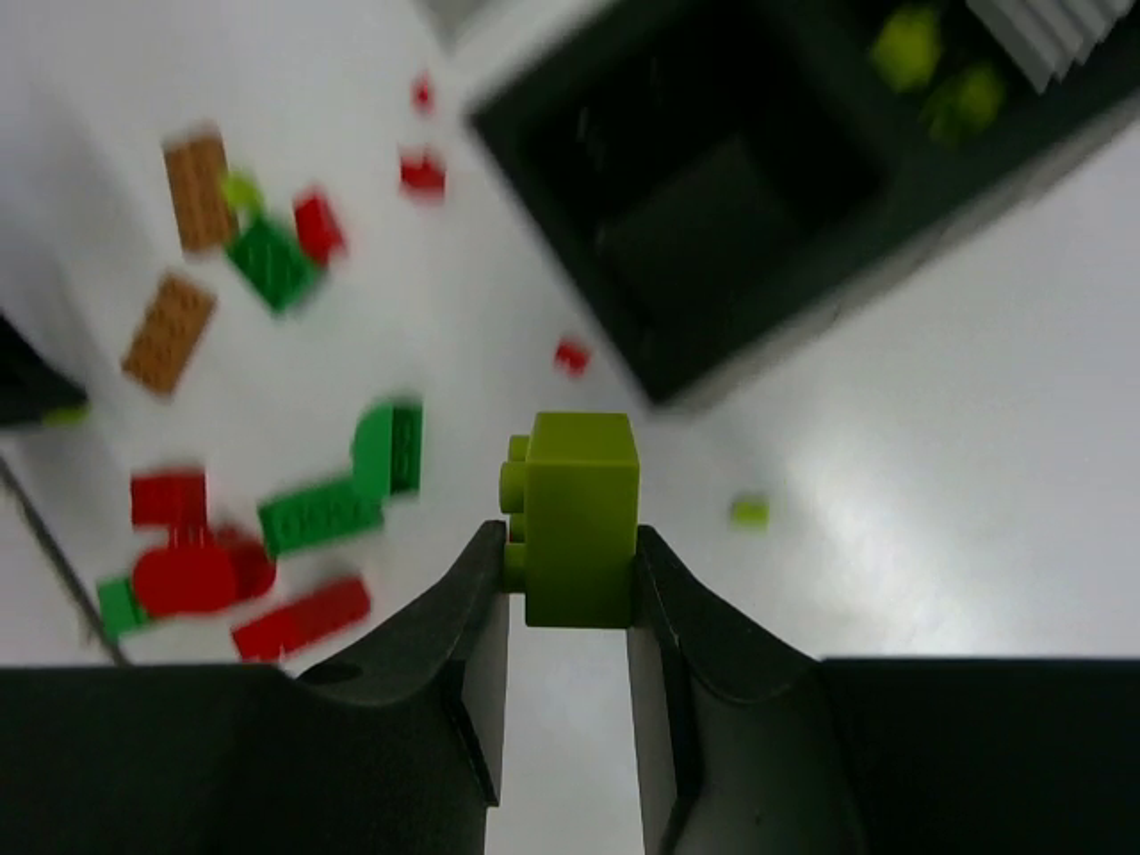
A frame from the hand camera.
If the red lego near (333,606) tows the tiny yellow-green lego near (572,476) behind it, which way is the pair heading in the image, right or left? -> left
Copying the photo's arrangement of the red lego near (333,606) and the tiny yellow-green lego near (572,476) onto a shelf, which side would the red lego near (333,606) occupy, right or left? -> left
